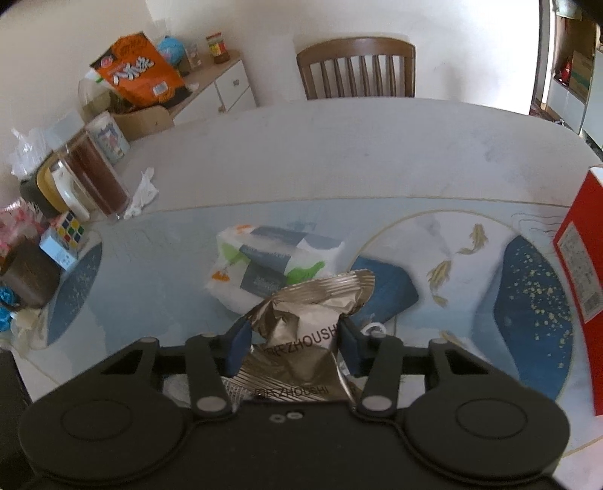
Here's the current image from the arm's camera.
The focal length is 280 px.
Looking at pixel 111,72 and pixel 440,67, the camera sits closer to pixel 111,72.
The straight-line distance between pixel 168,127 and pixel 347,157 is 0.511m.
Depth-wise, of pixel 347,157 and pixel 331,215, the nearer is pixel 331,215.
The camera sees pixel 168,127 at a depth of 0.617m.
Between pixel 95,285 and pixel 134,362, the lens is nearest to pixel 134,362.
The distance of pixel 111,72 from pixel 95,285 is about 0.571m.
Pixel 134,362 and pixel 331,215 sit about 0.264m from each other.
